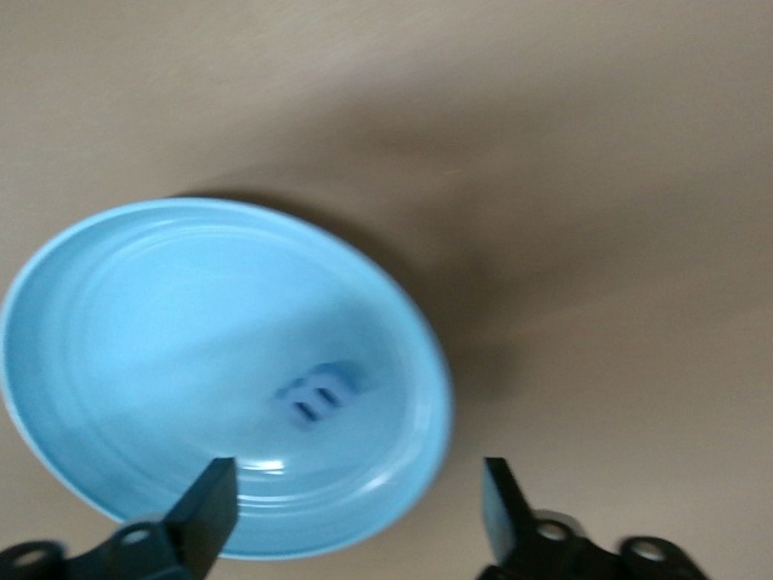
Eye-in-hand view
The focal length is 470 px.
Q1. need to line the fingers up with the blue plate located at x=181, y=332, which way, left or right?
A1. left

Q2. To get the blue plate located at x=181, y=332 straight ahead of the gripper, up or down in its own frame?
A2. up

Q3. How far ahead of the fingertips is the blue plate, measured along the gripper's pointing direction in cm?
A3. 5.2

